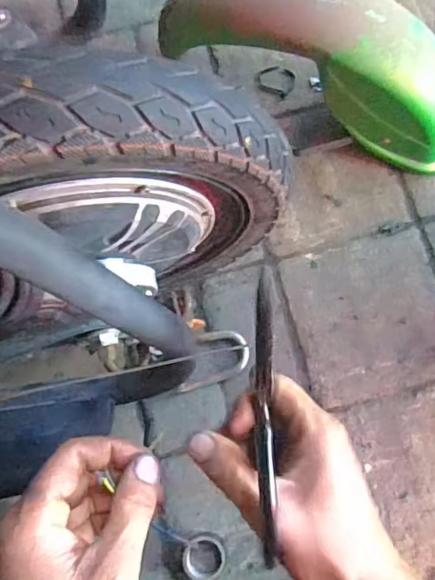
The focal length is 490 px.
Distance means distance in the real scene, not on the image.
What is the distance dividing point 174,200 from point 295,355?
30.8 centimetres

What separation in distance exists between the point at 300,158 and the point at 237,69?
16.6 cm

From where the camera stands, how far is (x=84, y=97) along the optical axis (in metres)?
0.245

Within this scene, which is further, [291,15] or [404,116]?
[404,116]

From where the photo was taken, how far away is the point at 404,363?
0.580m

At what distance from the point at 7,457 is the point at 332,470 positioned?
0.211 metres

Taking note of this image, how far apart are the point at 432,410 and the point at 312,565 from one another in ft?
1.263

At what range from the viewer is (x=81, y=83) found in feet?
0.804

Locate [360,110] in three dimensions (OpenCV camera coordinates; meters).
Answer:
(0.167, -0.208, 0.552)

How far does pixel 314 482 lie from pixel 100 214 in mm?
210

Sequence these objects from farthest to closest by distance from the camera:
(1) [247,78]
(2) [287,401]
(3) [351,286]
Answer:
(1) [247,78]
(3) [351,286]
(2) [287,401]

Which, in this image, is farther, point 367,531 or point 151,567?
point 151,567

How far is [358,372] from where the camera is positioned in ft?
1.919

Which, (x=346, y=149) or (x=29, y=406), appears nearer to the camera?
(x=29, y=406)

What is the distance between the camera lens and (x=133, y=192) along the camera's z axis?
33.0 centimetres

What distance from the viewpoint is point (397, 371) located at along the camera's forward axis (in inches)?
22.83

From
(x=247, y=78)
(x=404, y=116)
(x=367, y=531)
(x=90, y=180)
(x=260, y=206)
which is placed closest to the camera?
(x=367, y=531)

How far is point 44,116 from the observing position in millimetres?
242

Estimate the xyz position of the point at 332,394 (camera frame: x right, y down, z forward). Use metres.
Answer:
(0.139, 0.126, 0.583)

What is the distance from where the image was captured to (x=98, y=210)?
326mm

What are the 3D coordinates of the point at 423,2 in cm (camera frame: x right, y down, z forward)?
(30.5, -42.6, 69.0)

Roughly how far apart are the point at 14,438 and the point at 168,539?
302 millimetres

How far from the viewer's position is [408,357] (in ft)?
1.906
